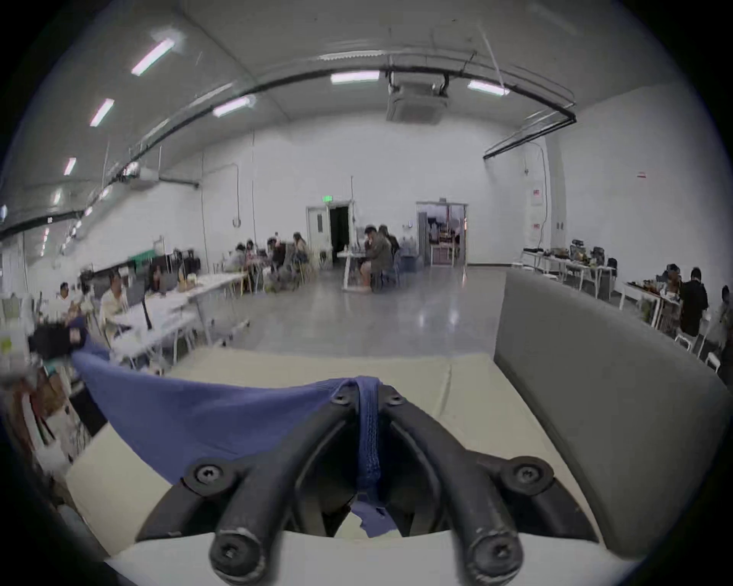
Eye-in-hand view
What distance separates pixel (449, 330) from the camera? Its depth is about 259.3cm.
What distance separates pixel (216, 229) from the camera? Its depth is about 669.6cm.
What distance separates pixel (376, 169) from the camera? Its depth is about 608.2cm.
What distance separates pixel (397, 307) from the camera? Its depth is about 349.0cm.
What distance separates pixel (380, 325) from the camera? Its depth is about 283.9cm.
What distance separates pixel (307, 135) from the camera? Its depth is about 578.8cm.
